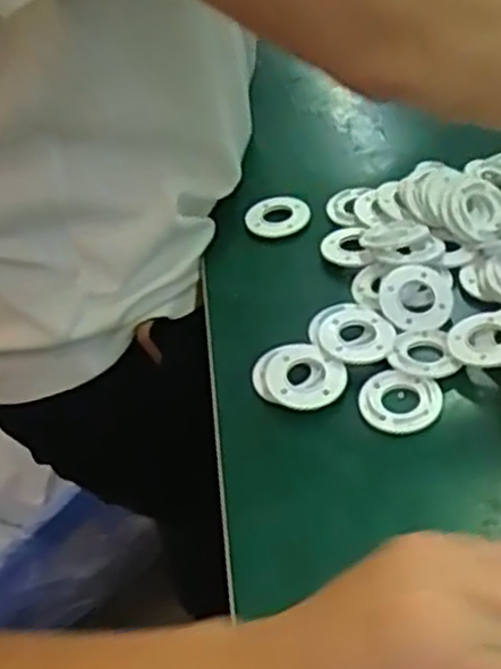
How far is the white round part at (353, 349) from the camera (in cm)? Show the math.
Edge pixels: (311, 335), (396, 335)
Real size ~ 5.0 cm
Size in pixels = 396 - 311 = 85 px
Focal length ~ 790 px
Distance from the camera = focal length * real size / size in pixels = 790 * 5.0 / 85 = 46.5 cm
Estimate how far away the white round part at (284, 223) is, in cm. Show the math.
Edge pixels: (244, 223), (310, 210)
Real size ~ 4.7 cm
Size in pixels = sqrt((310 - 244)**2 + (223 - 210)**2) = 67 px
Distance from the camera = focal length * real size / size in pixels = 790 * 4.7 / 67 = 55.4 cm
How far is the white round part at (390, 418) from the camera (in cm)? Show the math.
Edge pixels: (358, 402), (443, 402)
Real size ~ 4.6 cm
Size in pixels = 443 - 358 = 85 px
Distance from the camera = focal length * real size / size in pixels = 790 * 4.6 / 85 = 42.8 cm
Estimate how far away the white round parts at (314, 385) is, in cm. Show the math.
Edge pixels: (252, 377), (347, 377)
Real size ~ 5.3 cm
Size in pixels = 347 - 252 = 95 px
Distance from the camera = focal length * real size / size in pixels = 790 * 5.3 / 95 = 44.1 cm
